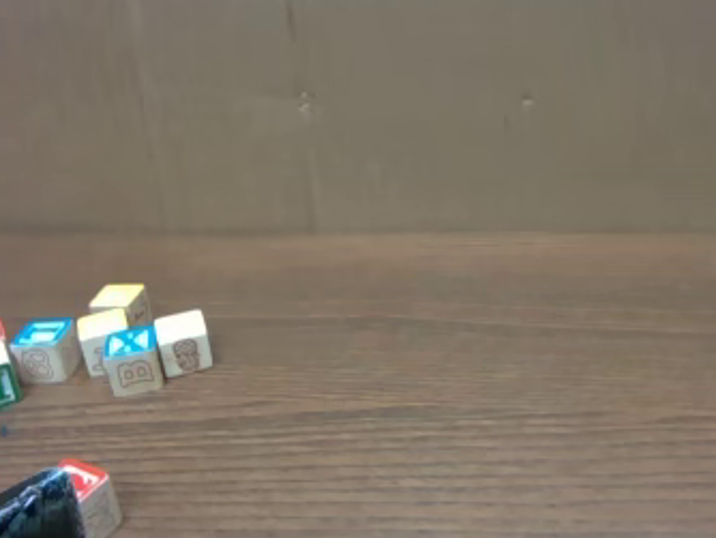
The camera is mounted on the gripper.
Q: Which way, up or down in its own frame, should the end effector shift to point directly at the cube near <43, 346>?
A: Down.
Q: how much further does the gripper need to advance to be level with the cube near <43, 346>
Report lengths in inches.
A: 11.8 inches.
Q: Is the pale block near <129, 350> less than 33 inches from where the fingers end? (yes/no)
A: Yes.
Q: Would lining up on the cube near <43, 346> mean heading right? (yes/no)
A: No.
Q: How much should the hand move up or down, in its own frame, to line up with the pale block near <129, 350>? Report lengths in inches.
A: Down by 6.3 inches.
